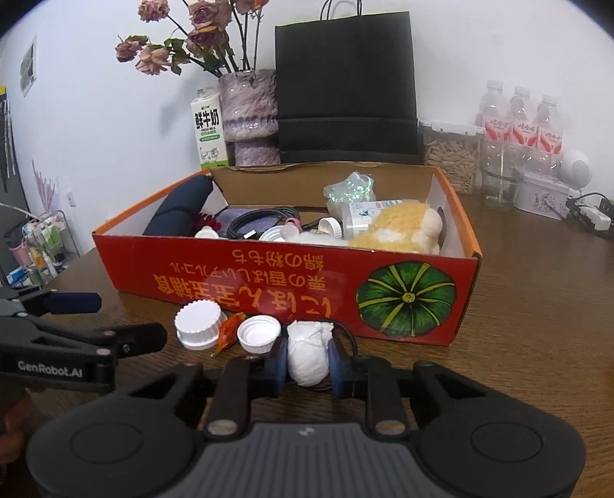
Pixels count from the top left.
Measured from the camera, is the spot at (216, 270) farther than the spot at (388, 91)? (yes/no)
no
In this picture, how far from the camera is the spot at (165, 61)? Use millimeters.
397 millimetres
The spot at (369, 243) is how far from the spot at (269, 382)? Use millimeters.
119 millimetres
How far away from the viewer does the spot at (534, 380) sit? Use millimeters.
137 millimetres
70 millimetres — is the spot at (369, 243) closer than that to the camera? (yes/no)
no
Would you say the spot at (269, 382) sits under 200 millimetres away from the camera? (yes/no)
yes
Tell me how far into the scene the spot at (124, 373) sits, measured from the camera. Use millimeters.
173 millimetres
